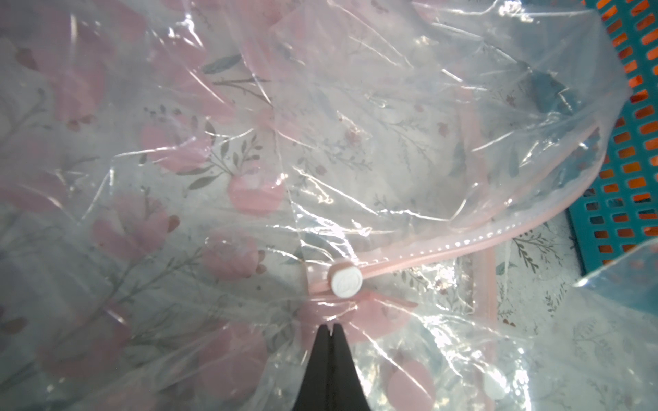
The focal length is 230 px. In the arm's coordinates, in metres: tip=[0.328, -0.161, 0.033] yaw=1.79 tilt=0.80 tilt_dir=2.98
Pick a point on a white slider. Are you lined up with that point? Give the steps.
White slider: at (345, 279)
Going straight down, the gripper lands at: (315, 326)
Gap right in the image ~ 0.012 m
Gap up in the image ~ 0.021 m
Image right, in the arm's axes = (cos(yaw), sin(yaw)) = (cos(1.79), sin(1.79)) = (-0.217, 0.976)
Image up, in the arm's axes = (-sin(yaw), cos(yaw)) = (-0.976, -0.217)
Move = gap right * image right + gap up * image up = 0.012 * (-0.217, 0.976) + 0.021 * (-0.976, -0.217) = (-0.023, 0.007) m
Target = tip + move = (0.328, -0.161) + (-0.023, 0.007) = (0.305, -0.154) m
Distance to move = sqrt((-0.023)**2 + 0.007**2) = 0.024 m
Lined up (within 0.02 m)? 0.024 >= 0.02, so no
